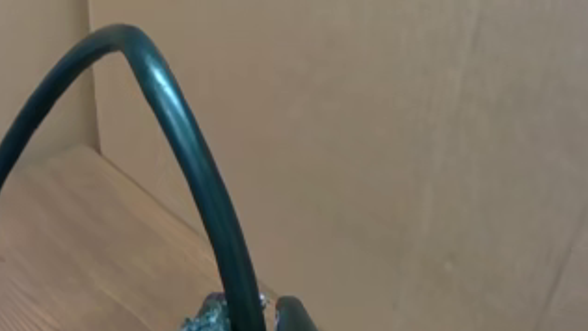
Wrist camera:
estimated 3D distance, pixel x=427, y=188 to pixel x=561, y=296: 152 mm
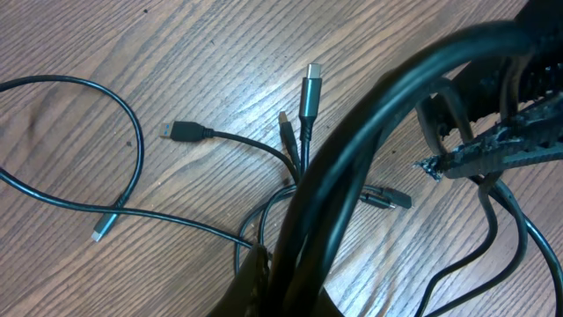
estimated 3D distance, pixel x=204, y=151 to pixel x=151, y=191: 56 mm
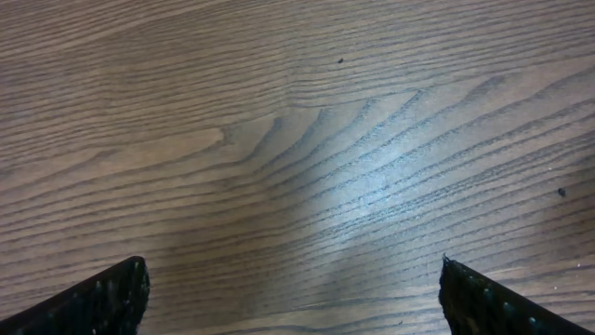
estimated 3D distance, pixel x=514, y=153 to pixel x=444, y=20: 98 mm
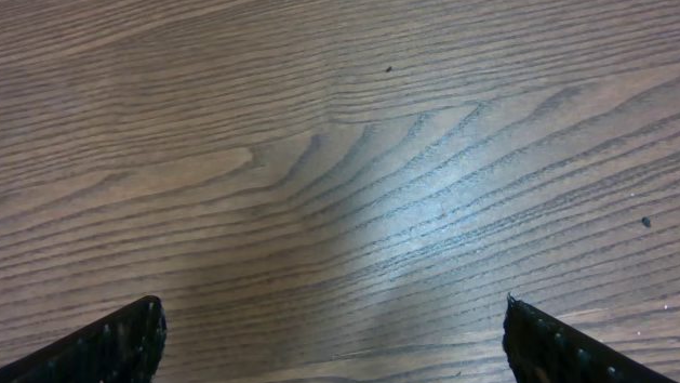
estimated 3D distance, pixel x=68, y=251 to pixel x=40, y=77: 111 mm
